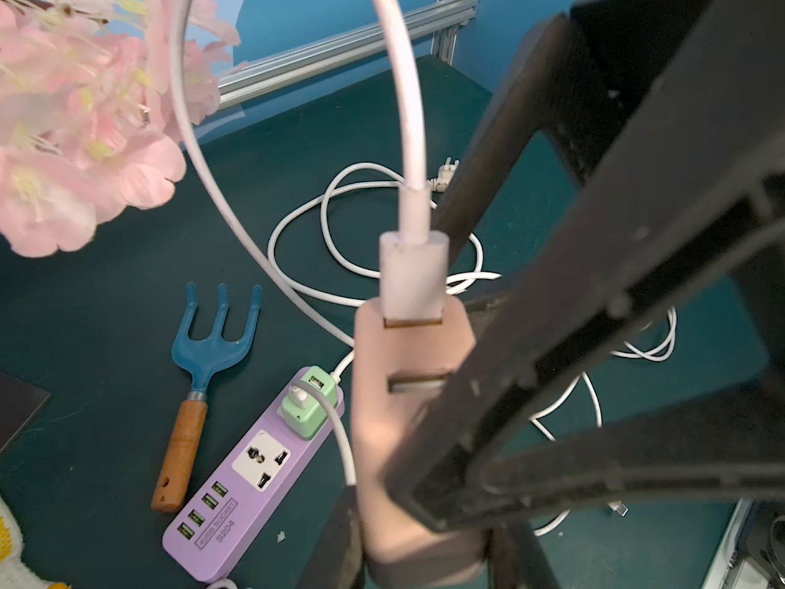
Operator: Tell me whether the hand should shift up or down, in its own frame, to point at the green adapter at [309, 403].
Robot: down
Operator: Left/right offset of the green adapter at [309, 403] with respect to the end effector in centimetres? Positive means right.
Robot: -8.7
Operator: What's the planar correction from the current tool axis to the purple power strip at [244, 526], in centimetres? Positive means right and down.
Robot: [-12.7, 21.2]
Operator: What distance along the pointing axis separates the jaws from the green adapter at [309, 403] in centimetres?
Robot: 17.9
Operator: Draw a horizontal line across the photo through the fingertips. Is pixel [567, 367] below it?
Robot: no
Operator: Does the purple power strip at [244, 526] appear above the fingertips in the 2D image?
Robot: no
